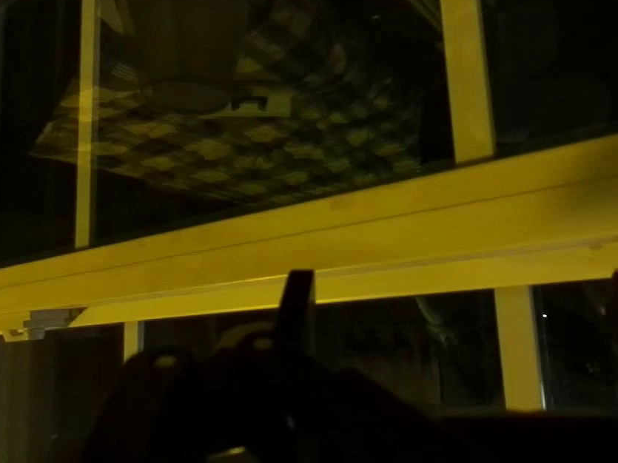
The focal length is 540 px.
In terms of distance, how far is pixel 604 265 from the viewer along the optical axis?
0.193m

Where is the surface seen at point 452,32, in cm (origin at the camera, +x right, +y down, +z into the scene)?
(5.9, -8.2, 21.8)

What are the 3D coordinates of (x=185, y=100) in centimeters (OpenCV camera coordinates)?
(-7.4, -7.9, 33.6)

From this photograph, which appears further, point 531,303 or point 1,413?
point 1,413

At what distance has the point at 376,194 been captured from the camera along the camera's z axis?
218 millimetres

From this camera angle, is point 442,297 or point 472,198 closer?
point 472,198

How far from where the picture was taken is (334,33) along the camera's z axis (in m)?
0.272

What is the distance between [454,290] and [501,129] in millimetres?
73

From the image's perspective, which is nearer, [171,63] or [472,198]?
[472,198]

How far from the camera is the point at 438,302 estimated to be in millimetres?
251

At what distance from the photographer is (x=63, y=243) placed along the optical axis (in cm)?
38.4

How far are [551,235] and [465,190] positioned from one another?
35 mm

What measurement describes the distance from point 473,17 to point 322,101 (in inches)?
3.41

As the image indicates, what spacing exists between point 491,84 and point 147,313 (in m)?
0.256

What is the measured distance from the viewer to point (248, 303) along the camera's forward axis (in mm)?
300

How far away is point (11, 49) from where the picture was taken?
19.32 inches

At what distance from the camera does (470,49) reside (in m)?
0.213
